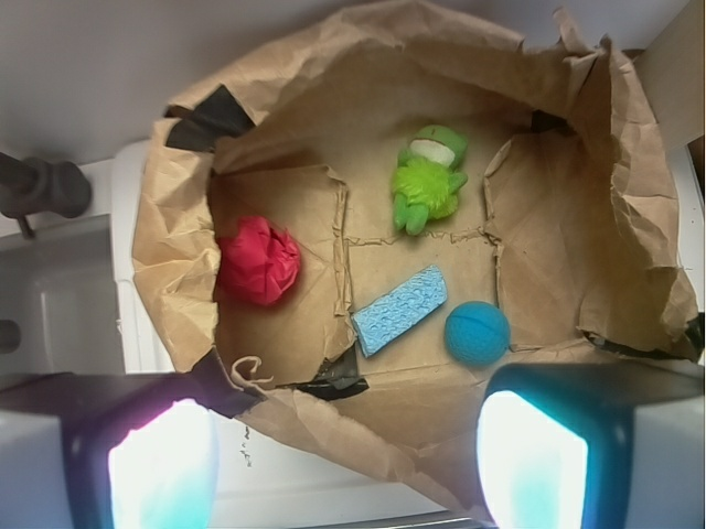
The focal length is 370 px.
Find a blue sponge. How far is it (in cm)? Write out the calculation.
Location: (400, 311)
Edge pixels: (358, 337), (445, 282)
Apparent size = sqrt((445 - 358)^2 + (337 - 282)^2) = 103 px
Actual size: about 6.7 cm
Depth = focal length * actual size / apparent size = 370 * 6.7 / 103 = 24.1 cm
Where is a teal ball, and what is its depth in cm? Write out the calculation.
Location: (477, 333)
Edge pixels: (477, 301), (477, 366)
Apparent size = 366 - 301 = 65 px
Actual size: about 4.0 cm
Depth = focal length * actual size / apparent size = 370 * 4.0 / 65 = 22.8 cm
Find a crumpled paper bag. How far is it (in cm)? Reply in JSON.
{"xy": [188, 219], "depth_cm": 16.2}
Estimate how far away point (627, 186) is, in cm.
15.8
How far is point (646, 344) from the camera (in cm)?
16.9
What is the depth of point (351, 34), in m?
0.172
